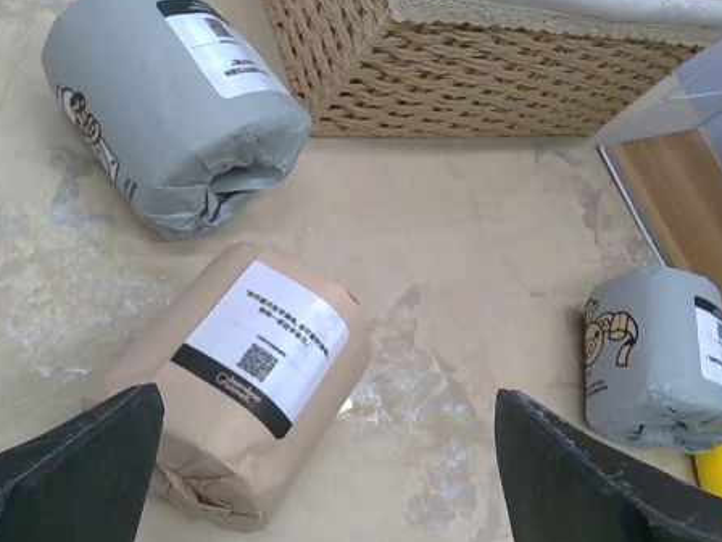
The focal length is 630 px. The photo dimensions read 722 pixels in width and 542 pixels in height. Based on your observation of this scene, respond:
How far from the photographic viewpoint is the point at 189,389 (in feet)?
0.86

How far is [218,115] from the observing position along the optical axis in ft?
1.09

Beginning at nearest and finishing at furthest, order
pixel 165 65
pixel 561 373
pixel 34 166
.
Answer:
1. pixel 165 65
2. pixel 34 166
3. pixel 561 373

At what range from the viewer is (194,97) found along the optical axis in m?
0.33

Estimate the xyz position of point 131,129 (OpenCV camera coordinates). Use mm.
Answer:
(-122, -74, 334)

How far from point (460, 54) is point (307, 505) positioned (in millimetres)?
317

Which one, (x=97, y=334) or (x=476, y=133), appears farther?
(x=476, y=133)

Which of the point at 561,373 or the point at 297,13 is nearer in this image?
the point at 297,13

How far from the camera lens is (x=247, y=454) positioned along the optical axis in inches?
10.23

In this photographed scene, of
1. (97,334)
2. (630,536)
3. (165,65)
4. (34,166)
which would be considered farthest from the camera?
(34,166)

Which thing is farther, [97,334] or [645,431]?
[645,431]

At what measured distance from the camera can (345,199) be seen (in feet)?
1.57

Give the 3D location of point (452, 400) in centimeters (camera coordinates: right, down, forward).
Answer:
(6.5, 9.4, 44.9)

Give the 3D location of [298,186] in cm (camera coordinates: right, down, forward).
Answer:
(-4.6, -6.2, 46.4)

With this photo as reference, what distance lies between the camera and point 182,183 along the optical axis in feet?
1.12

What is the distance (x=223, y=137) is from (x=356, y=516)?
0.777ft

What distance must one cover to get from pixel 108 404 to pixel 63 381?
241 millimetres

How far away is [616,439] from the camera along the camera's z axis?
49.8 cm

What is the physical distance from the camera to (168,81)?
33.0 centimetres

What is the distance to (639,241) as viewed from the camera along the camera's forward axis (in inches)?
24.98

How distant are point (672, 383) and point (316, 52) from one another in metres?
0.34

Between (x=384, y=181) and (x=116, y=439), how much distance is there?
40.6cm

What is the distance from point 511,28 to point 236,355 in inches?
11.56
